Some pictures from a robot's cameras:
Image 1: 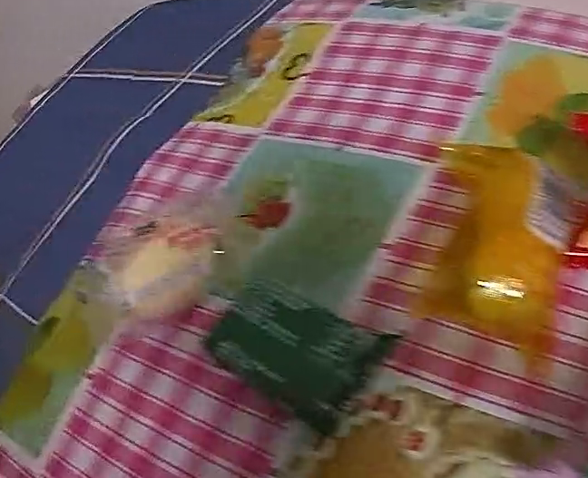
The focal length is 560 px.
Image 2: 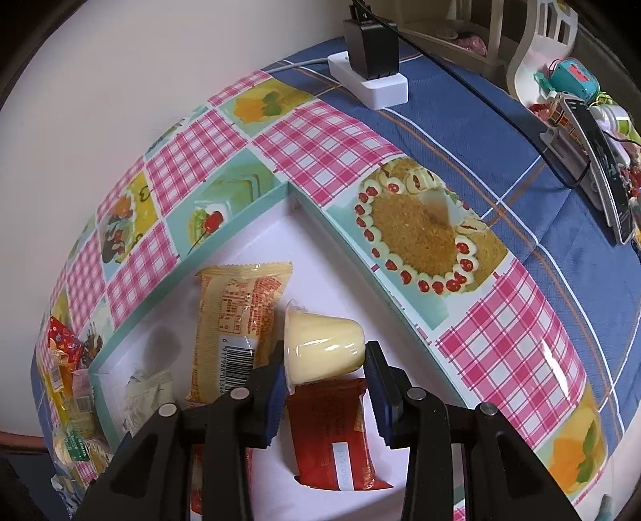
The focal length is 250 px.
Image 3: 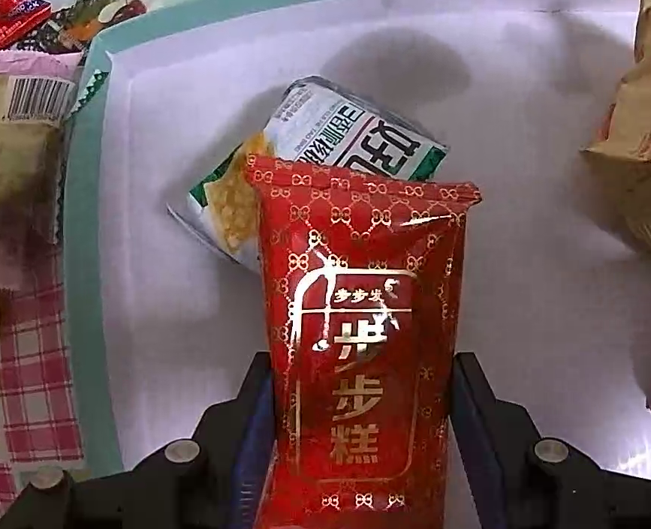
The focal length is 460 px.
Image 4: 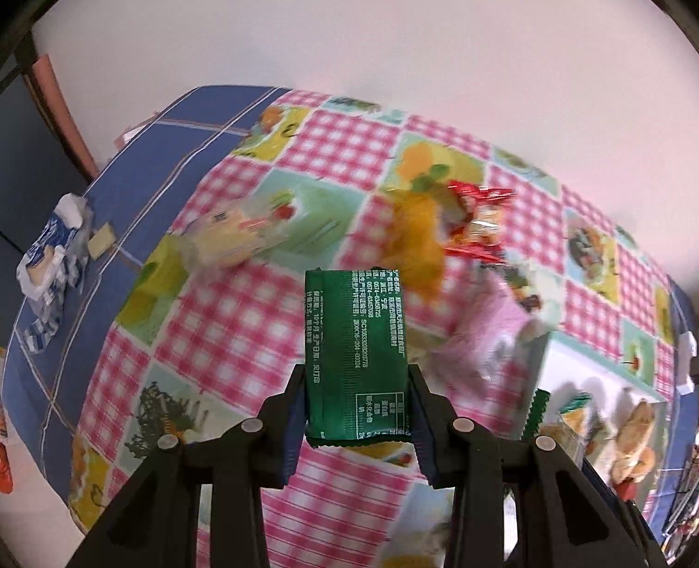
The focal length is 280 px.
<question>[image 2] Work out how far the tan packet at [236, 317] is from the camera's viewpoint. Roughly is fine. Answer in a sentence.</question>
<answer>That's 126mm.</answer>
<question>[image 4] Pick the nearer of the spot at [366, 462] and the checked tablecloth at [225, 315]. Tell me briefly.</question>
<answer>The spot at [366, 462], it seems.</answer>
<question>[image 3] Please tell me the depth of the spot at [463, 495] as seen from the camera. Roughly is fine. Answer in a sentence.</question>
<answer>The depth is 130mm.</answer>
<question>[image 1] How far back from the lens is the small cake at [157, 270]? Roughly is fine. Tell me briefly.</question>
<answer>Close to 260mm.</answer>
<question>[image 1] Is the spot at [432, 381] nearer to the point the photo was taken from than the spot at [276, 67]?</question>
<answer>Yes</answer>
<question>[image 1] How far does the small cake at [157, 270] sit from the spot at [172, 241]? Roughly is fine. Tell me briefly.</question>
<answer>Around 15mm, point to point.</answer>
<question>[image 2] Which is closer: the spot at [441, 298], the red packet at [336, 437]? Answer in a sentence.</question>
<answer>Pretty sure it's the red packet at [336, 437].</answer>
